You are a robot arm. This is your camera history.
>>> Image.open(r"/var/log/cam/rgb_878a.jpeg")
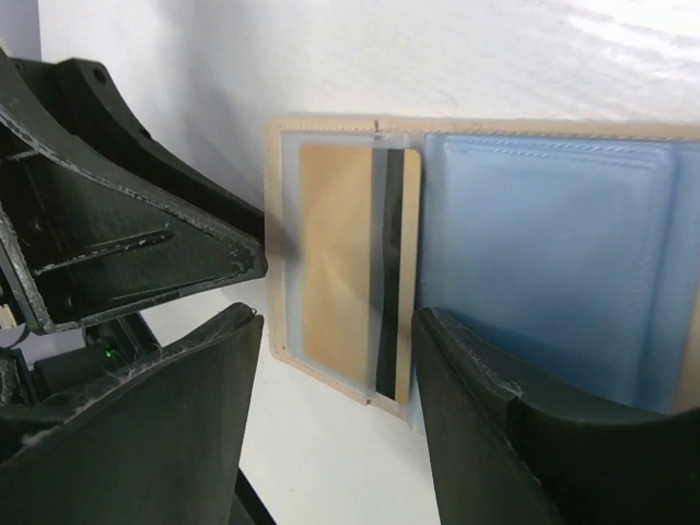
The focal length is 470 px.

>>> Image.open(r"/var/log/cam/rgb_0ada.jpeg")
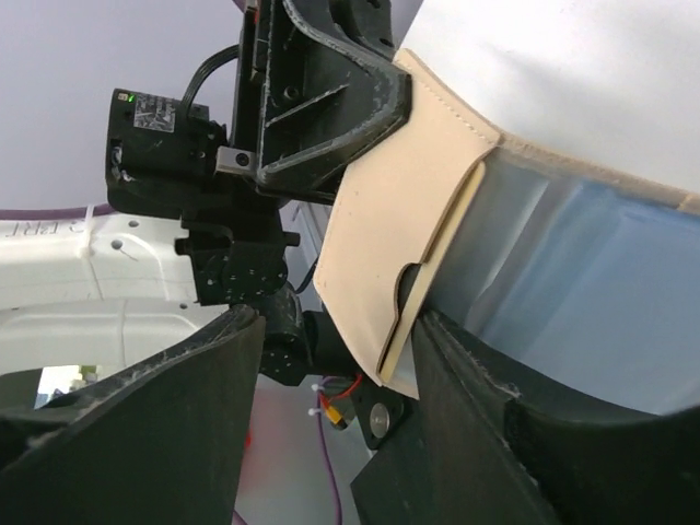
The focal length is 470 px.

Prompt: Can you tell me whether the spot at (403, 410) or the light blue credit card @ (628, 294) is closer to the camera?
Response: the light blue credit card @ (628, 294)

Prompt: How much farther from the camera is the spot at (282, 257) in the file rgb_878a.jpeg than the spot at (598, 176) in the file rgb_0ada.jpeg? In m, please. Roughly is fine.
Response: 0.10 metres

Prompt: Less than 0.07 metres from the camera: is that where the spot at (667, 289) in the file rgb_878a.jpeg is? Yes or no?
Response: no

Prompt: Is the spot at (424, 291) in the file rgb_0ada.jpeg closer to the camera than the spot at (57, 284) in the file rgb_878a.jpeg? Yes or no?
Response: yes

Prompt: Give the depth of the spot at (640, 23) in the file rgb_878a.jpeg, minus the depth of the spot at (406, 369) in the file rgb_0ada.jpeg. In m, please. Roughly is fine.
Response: -0.04 metres

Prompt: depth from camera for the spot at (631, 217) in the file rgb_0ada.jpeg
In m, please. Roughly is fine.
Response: 0.11 metres

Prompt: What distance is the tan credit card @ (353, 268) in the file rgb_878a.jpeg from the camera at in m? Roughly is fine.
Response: 0.17 metres

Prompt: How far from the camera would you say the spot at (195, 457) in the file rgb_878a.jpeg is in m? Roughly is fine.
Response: 0.09 metres

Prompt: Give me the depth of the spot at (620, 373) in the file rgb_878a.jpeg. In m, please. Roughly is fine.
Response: 0.11 metres

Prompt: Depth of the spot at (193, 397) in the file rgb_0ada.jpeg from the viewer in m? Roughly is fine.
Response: 0.08 metres

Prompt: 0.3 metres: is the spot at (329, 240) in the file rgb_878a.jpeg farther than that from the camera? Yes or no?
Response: no

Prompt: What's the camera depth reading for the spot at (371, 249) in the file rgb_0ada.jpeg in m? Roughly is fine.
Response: 0.14 metres

